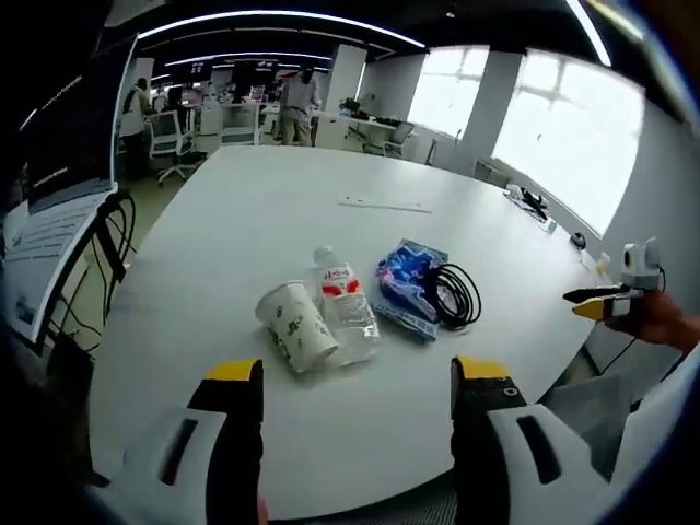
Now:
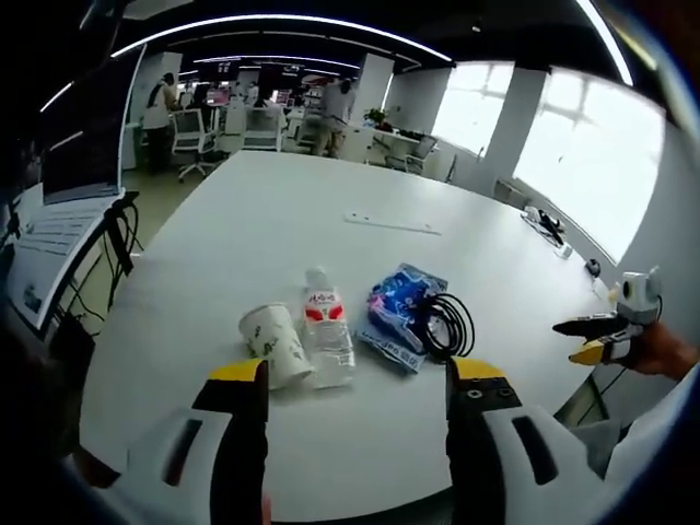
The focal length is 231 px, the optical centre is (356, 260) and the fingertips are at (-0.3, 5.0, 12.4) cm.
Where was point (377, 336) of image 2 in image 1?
[392, 307]
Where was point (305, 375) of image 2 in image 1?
[331, 352]
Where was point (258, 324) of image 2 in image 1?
[279, 304]
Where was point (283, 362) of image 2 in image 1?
[310, 339]
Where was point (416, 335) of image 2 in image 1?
[429, 303]
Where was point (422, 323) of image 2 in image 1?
[432, 292]
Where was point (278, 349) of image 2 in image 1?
[304, 327]
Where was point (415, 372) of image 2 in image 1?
[433, 339]
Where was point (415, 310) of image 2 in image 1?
[423, 280]
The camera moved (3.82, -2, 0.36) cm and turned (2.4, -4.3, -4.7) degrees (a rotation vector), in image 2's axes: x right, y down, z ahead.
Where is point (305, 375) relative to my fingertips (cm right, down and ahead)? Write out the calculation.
In image 1: (331, 352)
Lens distortion: too large to triangulate
Depth ≈ 23.0 cm
Right of the camera ≈ -5.7 cm
Down from the camera ≈ 12.9 cm
From the fingertips = (right, down, depth) − fingertips = (-5.7, 12.9, 23.0) − (-0.3, 5.0, 12.4) = (-5.4, 7.9, 10.6) cm
Between the fingers? no
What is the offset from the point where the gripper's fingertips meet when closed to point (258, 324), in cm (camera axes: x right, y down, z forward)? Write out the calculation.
In image 1: (279, 304)
Lens distortion: too large to triangulate
Depth ≈ 22.6 cm
Right of the camera ≈ -10.6 cm
Down from the camera ≈ 6.9 cm
From the fingertips = (right, down, depth) − fingertips = (-10.6, 6.9, 22.6) − (-0.3, 5.0, 12.4) = (-10.3, 1.9, 10.2) cm
Between the fingers? no
